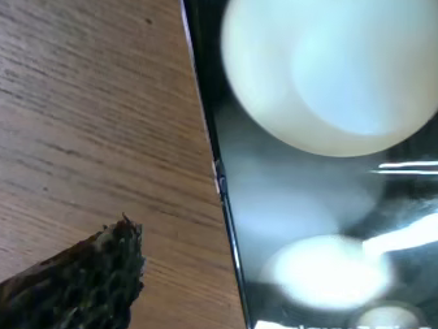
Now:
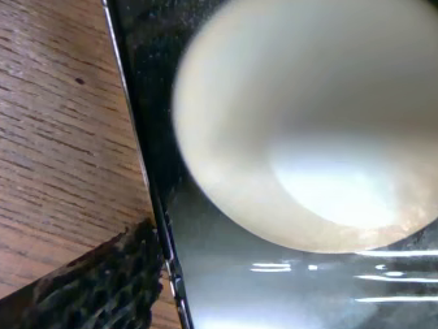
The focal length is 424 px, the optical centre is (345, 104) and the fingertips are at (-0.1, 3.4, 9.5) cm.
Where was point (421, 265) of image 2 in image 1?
[410, 167]
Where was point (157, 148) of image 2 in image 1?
[209, 72]
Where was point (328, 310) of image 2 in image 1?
[337, 204]
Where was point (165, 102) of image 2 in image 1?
[216, 35]
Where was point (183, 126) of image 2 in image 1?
[229, 54]
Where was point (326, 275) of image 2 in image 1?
[338, 173]
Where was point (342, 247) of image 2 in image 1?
[350, 151]
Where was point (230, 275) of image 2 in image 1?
[263, 173]
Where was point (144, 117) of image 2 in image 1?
[199, 47]
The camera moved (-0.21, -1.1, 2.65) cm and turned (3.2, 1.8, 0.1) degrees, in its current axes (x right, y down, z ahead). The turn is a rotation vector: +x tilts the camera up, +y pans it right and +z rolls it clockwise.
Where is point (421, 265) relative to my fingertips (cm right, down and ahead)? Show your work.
In image 1: (410, 167)
Lens distortion: small
With the camera's turn undone = (410, 167) rotated by (-3.2, -1.8, -0.1) degrees = (397, 191)
Parallax in y = 191 - 265 = -74 px
Pixels from centre = 191 - 104 = 87 px
Depth = (focal length * move down - pixels from centre * move ahead) / parallax = (424 * (-1.1) - 87 * 2.65) / (-74) = (-466.4 - 230.55) / (-74) = -696.95 / (-74) = 9.4 cm
Right of the camera = (x - centre x) * depth / focal length = (421 - 345) * 9.4 / 424 = 1.7 cm
Down from the camera = (y - centre y) * depth / focal length = (265 - 104) * 9.4 / 424 = 3.6 cm
Offset = (right, down, depth) - fingertips = (1.7, 3.6, 9.4) - (-0.1, 3.4, 9.5) = (1.8, 0.2, -0.1) cm
Between the fingers? yes
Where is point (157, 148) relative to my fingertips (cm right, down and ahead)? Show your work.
In image 1: (209, 72)
Lens distortion: small
With the camera's turn undone = (209, 72) rotated by (-3.2, -1.8, -0.1) degrees = (194, 96)
Parallax in y = 96 - 148 = -52 px
Pixels from centre = 96 - 104 = -8 px
Depth = (focal length * move down - pixels from centre * move ahead) / parallax = (424 * (-1.1) - (-8) * 2.65) / (-52) = (-466.4 - (-21.2)) / (-52) = -445.2 / (-52) = 8.6 cm
Right of the camera = (x - centre x) * depth / focal length = (157 - 345) * 8.6 / 424 = -3.8 cm
Down from the camera = (y - centre y) * depth / focal length = (148 - 104) * 8.6 / 424 = 0.9 cm
Offset = (right, down, depth) - fingertips = (-3.8, 0.9, 8.6) - (-0.1, 3.4, 9.5) = (-3.7, -2.5, -0.9) cm
Between the fingers? no
